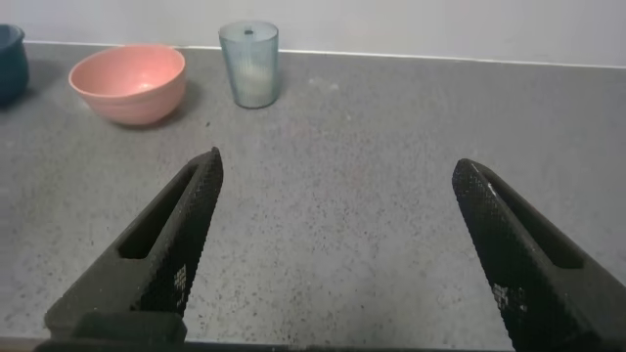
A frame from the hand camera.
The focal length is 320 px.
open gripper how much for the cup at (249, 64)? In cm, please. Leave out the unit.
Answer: 7.5
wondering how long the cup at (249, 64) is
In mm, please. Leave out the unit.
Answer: 129
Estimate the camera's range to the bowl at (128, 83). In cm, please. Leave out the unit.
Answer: 48.5
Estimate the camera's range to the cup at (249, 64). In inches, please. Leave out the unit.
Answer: 17.5
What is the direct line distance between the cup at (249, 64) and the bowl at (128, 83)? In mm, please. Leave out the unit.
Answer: 200
